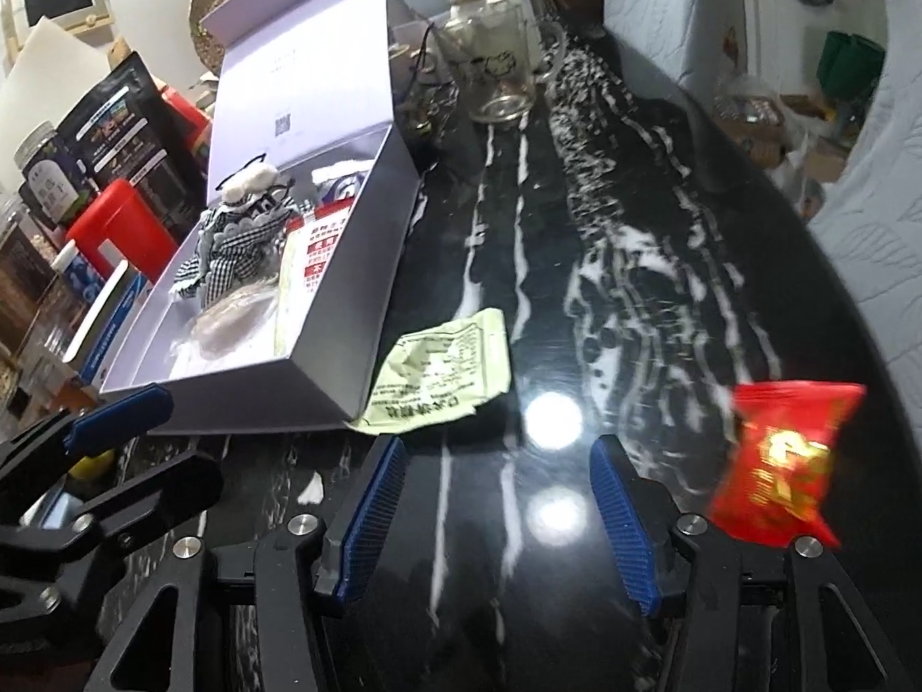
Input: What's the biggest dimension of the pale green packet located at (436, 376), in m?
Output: My estimate is 0.067 meters.
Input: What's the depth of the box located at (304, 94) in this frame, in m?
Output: That's 0.304 meters.
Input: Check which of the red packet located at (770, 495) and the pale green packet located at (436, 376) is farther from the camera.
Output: Farther: the pale green packet
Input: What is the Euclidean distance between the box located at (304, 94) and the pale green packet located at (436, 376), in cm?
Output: About 30.3 centimeters.
